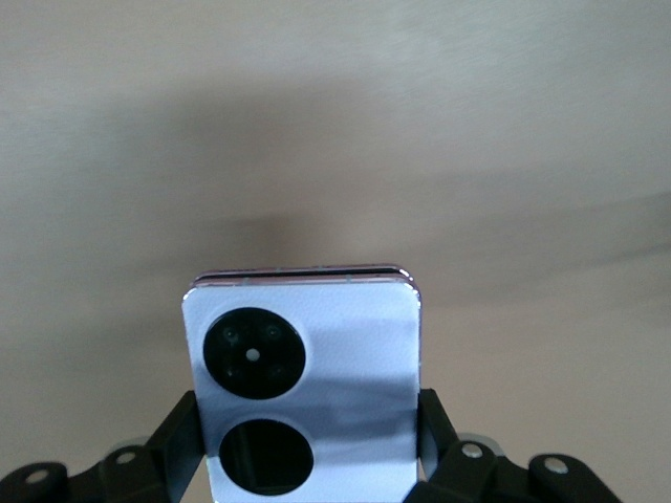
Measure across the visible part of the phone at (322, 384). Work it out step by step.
True size: about 7.3 cm
Endpoints: (194, 384), (418, 384)
Apparent size = 418 - 194 = 224 px
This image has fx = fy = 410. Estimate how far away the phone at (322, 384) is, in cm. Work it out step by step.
Distance from the camera = focal length * true size / apparent size = 410 * 7.3 / 224 = 13.4 cm
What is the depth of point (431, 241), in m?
0.251
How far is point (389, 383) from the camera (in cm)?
13.2
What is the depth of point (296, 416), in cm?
13.4
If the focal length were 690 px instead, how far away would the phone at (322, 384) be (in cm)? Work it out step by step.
Distance from the camera = focal length * true size / apparent size = 690 * 7.3 / 224 = 22.5 cm
